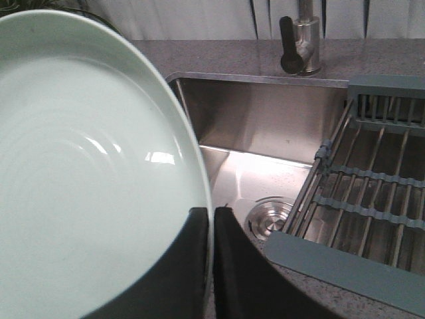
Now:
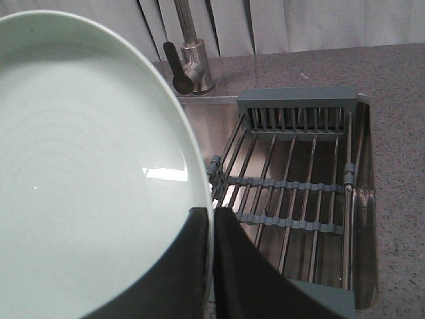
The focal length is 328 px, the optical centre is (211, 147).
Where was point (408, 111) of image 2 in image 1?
out of view
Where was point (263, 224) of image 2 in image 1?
[372, 217]
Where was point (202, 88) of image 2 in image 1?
[308, 69]
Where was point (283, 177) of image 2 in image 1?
[394, 171]
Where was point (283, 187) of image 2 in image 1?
[395, 182]
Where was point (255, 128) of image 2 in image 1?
[362, 117]
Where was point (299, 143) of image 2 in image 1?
[412, 138]
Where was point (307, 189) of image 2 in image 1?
[424, 188]
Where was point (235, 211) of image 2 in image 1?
[338, 200]
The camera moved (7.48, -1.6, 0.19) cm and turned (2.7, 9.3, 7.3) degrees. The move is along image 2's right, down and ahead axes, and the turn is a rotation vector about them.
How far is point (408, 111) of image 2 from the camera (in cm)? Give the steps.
In image 1: out of view, so can't triangulate
Depth ≈ 44.3 cm
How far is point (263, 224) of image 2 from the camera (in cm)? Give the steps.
In image 1: (372, 217)
Lens distortion: small
Corrected for the turn = (372, 217) rotated by (-2.7, -9.3, -7.3) degrees = (319, 212)
Parallax in x = 319 - 263 = 56 px
Pixels from centre = 319 - 211 = 108 px
Depth = (focal length * move right - pixels from centre * move ahead) / parallax = (328 * 7.48 - 108 * 0.19) / 56 = (2453.44 - 20.52) / 56 = 2432.92 / 56 = 43.4 cm
